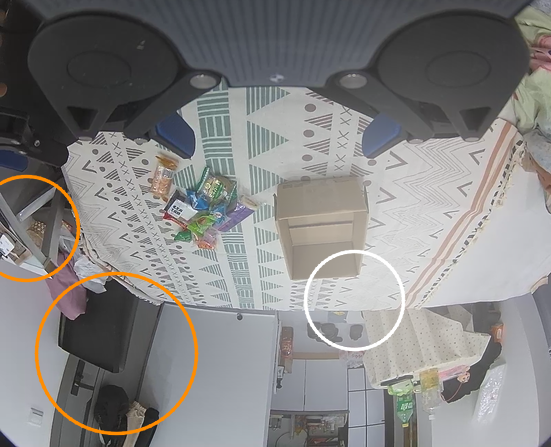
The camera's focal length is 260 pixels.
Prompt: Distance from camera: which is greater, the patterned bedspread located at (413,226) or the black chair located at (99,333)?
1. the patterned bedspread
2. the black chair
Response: 2.

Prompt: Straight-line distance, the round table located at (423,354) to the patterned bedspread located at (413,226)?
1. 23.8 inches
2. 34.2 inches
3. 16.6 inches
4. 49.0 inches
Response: 1.

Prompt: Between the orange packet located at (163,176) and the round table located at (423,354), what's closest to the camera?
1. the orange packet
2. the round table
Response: 1.

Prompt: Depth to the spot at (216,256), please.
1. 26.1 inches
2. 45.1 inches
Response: 1.

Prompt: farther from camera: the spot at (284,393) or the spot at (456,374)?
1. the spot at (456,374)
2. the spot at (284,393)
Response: 2.

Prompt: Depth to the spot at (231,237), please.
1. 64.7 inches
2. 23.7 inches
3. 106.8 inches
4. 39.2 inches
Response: 2.

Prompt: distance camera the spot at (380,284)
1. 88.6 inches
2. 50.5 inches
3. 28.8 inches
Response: 3.

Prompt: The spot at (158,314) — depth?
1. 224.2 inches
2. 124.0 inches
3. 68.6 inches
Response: 3.

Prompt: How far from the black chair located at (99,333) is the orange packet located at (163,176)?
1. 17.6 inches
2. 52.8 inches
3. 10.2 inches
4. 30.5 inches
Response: 4.

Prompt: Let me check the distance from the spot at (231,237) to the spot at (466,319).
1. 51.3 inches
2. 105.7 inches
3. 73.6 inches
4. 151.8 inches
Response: 1.

